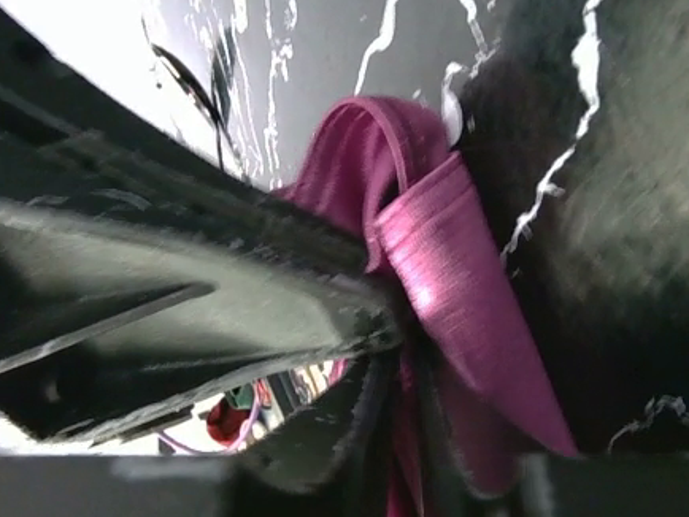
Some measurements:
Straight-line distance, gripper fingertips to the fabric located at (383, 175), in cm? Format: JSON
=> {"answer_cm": 4.8}
